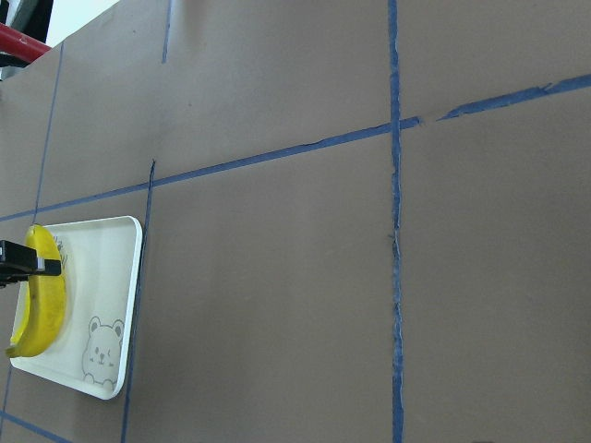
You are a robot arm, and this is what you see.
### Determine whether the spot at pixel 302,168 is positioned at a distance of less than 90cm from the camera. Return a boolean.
True

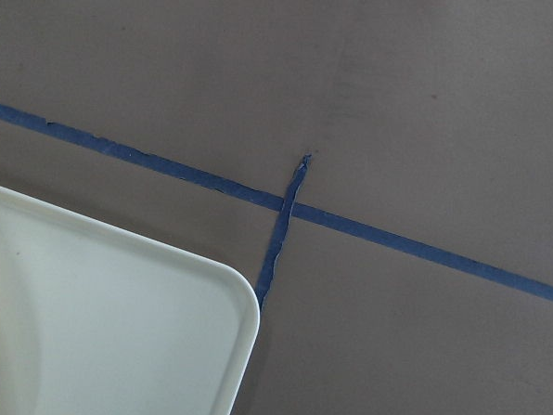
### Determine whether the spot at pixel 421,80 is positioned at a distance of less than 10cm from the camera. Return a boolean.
False

